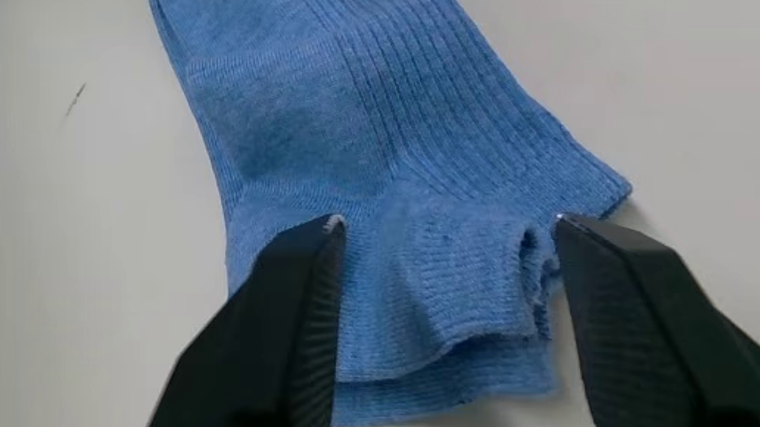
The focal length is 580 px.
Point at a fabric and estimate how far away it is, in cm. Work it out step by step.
Position in the image: (343, 87)
Endpoints: (228, 272), (480, 35)
Span in pixels = sqrt((480 - 228)^2 + (272 - 35)^2) = 346 px
True span: about 8.5 cm
Distance = focal length * true span / span in pixels = 580 * 8.5 / 346 = 14.2 cm
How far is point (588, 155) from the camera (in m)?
0.130
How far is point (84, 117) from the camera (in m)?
0.195
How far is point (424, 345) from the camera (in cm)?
10.4
